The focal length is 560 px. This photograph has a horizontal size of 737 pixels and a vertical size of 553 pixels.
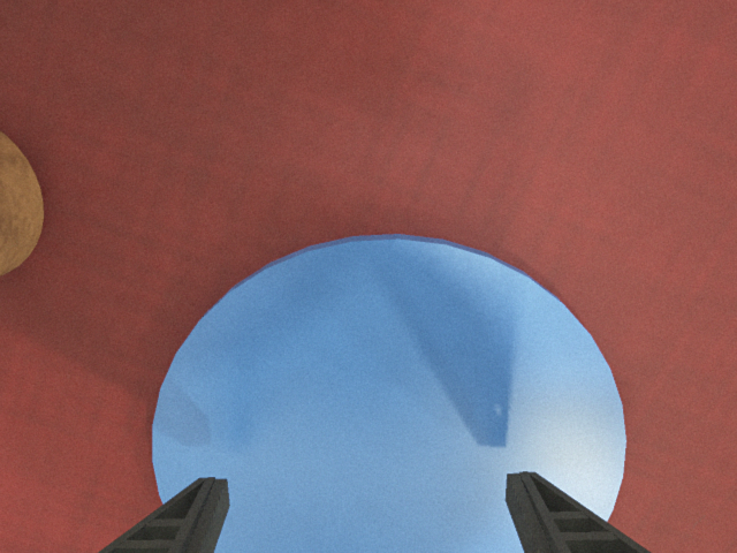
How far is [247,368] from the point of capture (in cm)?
10.4

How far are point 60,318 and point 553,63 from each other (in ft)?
0.324

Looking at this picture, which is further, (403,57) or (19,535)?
(19,535)

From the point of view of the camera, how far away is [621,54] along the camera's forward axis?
91 millimetres

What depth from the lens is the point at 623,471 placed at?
0.377ft

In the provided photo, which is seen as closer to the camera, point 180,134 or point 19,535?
point 180,134

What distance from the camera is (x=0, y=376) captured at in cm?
11.0

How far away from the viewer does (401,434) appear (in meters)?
0.108

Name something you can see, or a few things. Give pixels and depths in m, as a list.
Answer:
- coaster (387, 401): 0.106 m

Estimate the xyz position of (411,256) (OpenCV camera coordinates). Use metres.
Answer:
(0.007, -0.003, 0.098)

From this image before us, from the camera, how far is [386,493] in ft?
0.368

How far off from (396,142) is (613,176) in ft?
0.124

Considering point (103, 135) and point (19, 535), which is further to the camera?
point (19, 535)

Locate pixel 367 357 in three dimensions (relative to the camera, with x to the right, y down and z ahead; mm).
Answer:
(0, 15, 103)

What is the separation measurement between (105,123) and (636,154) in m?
0.090

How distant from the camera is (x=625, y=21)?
0.090 metres

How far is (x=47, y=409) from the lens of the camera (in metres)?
0.112

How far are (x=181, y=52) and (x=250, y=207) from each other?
2.7 cm
